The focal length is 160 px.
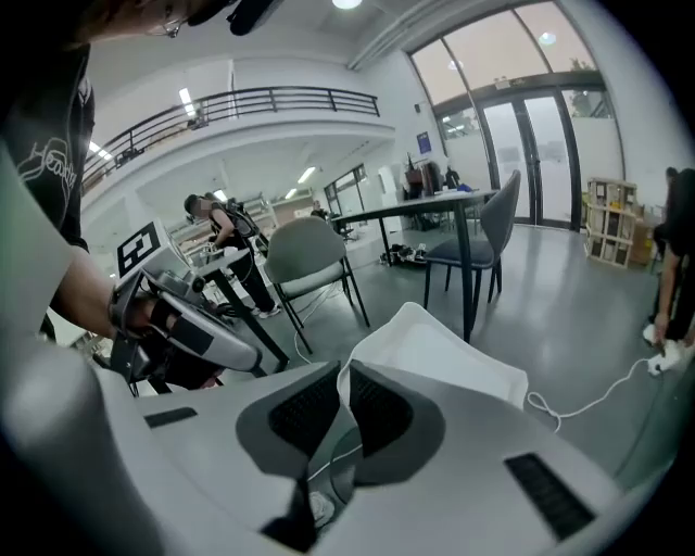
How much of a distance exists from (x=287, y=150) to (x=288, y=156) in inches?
13.17

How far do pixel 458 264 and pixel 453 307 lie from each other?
440 millimetres

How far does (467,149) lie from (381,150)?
2.127m

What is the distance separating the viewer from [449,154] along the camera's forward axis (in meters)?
2.642

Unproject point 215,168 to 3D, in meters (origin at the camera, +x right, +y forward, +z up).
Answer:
(-2.572, 2.331, 2.195)

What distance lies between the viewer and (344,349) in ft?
3.168

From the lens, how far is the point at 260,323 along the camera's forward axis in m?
1.564

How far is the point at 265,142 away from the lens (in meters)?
2.095

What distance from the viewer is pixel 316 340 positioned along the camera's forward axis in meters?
1.107

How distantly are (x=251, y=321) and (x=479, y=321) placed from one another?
128.7 centimetres

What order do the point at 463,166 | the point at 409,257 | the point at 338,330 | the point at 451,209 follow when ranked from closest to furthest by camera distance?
the point at 451,209 → the point at 338,330 → the point at 409,257 → the point at 463,166

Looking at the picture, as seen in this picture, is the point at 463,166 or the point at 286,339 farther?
the point at 463,166

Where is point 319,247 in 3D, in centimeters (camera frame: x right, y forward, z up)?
(-13.2, 77.2, 16.4)

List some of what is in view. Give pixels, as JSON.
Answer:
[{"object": "tray", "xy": [441, 353]}]

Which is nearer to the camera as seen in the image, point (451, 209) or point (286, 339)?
point (451, 209)

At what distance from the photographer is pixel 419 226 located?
337.0 centimetres

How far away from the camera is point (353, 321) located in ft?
3.903

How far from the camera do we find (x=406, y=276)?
160.6 cm
